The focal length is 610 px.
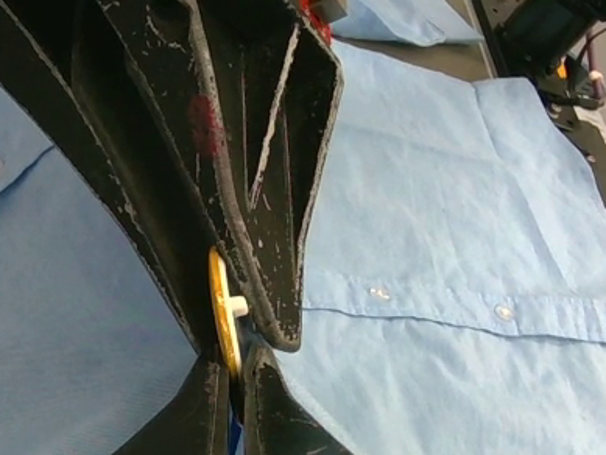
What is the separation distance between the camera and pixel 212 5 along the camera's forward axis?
0.476 feet

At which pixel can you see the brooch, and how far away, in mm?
(225, 318), 137 mm

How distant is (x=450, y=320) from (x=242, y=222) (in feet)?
0.834

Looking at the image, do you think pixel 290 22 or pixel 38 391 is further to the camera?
pixel 38 391

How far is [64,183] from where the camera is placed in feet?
0.913

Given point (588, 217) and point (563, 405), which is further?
point (588, 217)

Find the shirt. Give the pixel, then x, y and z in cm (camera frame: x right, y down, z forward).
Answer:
(477, 222), at (11.8, -0.3, 43.4)

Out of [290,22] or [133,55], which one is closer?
[133,55]

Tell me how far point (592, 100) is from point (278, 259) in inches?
21.68

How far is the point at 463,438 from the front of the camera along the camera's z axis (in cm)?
31.8

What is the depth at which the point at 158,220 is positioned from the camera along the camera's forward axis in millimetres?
138

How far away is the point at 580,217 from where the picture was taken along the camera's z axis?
0.498m

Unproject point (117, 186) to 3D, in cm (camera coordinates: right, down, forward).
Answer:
(-4.1, -0.9, 13.3)

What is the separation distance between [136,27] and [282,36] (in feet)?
0.141

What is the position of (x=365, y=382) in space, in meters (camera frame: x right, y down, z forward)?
(0.031, 0.079, 0.308)

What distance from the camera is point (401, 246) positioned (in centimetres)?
38.2

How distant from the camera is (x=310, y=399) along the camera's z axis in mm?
284

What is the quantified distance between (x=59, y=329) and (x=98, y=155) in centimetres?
13.5

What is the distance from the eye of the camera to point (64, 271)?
25.6cm
